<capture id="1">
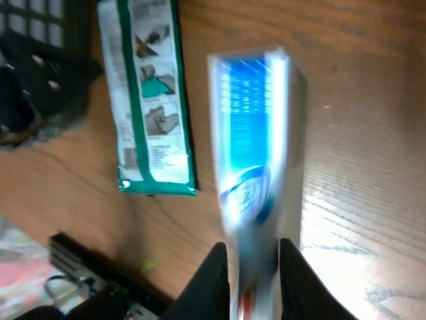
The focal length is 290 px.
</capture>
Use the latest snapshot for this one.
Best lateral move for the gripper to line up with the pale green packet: left.
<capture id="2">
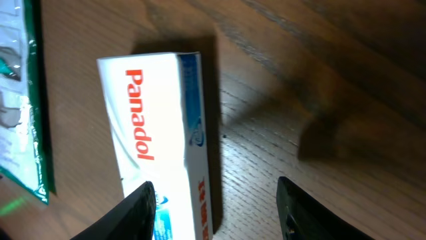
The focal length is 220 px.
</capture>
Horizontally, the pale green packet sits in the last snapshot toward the left.
